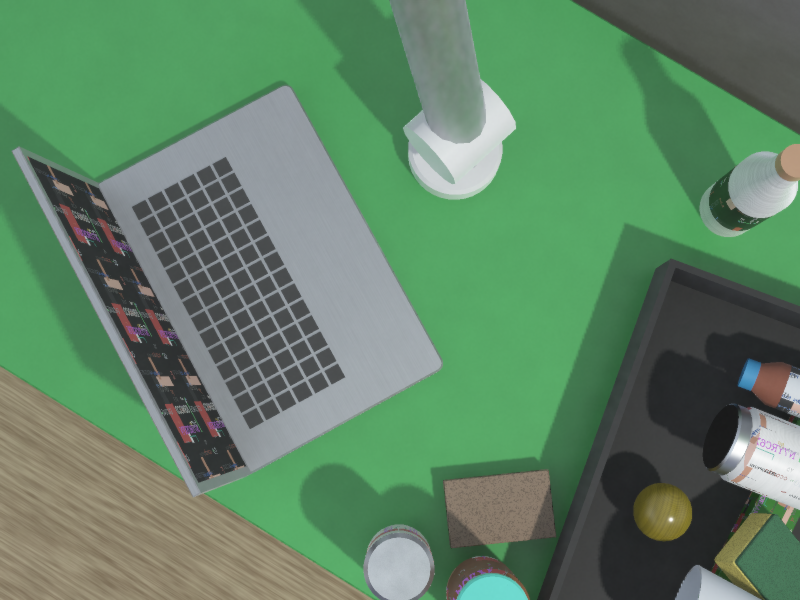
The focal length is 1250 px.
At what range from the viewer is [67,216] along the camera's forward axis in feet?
3.69

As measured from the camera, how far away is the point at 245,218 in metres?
1.30

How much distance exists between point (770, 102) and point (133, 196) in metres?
0.82

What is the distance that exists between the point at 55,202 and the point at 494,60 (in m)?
0.49

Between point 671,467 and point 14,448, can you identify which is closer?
point 671,467

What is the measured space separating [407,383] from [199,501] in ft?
2.96

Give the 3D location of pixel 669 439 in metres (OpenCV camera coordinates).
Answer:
(0.278, 0.144, 1.286)

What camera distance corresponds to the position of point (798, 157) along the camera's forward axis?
108.7 cm

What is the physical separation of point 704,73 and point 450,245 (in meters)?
0.53

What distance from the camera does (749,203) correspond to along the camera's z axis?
117.1 cm

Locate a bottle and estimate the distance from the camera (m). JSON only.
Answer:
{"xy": [751, 192], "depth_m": 1.160}

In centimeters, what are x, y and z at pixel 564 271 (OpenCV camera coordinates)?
(17.2, -3.0, 130.8)

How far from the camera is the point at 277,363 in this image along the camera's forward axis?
4.216 ft

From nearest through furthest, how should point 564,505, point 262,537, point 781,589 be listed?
point 781,589 < point 564,505 < point 262,537

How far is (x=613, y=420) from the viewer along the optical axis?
1.22 metres

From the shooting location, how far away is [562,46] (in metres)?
1.33

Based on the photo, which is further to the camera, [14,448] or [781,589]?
[14,448]

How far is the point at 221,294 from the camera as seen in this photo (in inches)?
50.85
